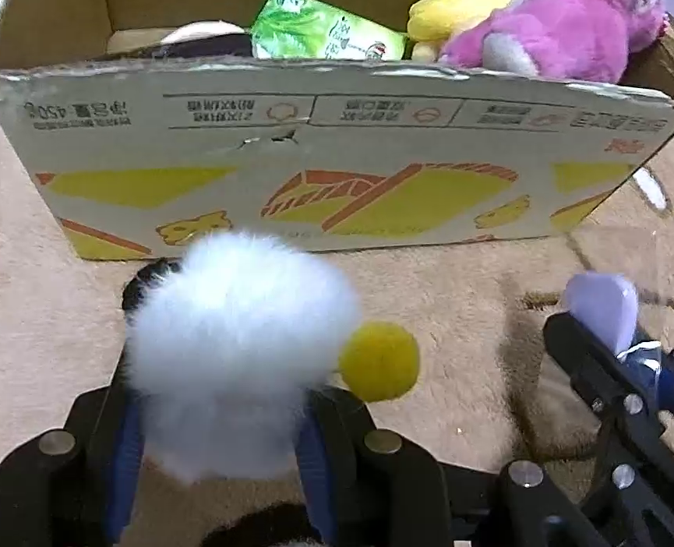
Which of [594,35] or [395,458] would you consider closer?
[395,458]

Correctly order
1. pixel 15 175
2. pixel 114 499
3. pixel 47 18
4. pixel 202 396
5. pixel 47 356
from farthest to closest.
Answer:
pixel 15 175, pixel 47 356, pixel 47 18, pixel 202 396, pixel 114 499

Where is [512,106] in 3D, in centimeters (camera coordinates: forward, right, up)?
(12.4, 5.2, 4.5)

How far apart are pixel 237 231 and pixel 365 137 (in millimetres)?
66

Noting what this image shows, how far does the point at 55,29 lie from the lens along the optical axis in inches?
5.08

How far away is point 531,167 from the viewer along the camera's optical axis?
163 millimetres

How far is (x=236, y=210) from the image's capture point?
158 millimetres

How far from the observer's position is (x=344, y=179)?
0.491 feet

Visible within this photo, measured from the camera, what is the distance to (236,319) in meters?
0.093

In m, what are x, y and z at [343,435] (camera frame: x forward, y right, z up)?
(0.086, 0.002, -0.030)

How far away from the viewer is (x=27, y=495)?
2.21 inches

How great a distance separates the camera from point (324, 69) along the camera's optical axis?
100 millimetres

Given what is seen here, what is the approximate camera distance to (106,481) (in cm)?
6.7

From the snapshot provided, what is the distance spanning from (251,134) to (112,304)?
0.332 ft

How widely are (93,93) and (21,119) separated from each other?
0.072 ft

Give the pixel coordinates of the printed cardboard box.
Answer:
(340, 157)

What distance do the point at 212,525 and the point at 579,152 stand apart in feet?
0.616
